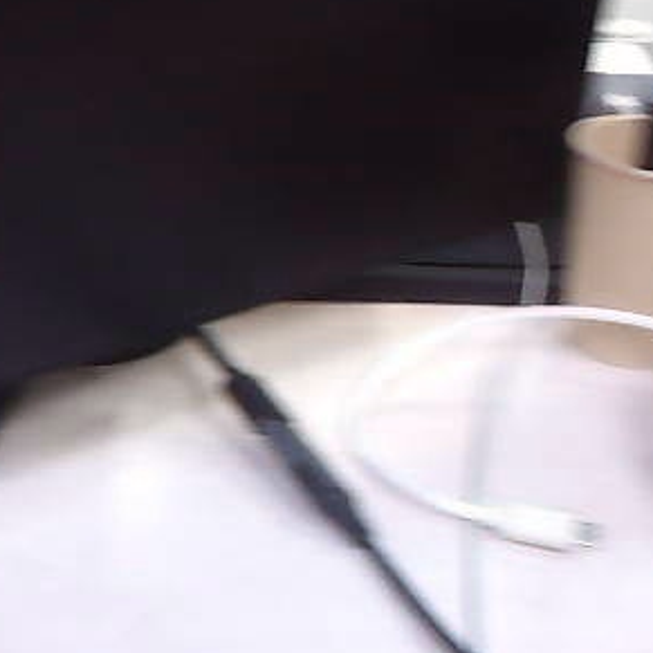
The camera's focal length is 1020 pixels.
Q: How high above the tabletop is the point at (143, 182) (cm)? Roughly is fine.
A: 11 centimetres.
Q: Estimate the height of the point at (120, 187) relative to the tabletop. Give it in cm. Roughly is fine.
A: 11 centimetres.
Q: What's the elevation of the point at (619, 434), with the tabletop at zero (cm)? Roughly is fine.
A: 0 centimetres.
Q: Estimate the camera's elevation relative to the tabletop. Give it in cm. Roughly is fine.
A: 23 centimetres.
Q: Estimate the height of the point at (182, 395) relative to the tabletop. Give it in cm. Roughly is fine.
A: 0 centimetres.
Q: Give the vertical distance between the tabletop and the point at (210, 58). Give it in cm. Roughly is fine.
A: 15 centimetres.
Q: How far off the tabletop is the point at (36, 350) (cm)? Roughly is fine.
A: 5 centimetres.
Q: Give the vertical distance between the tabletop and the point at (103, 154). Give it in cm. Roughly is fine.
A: 12 centimetres.
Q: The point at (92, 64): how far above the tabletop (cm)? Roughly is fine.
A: 15 centimetres.
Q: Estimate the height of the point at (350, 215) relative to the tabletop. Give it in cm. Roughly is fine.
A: 8 centimetres.
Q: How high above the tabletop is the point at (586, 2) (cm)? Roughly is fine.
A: 15 centimetres.
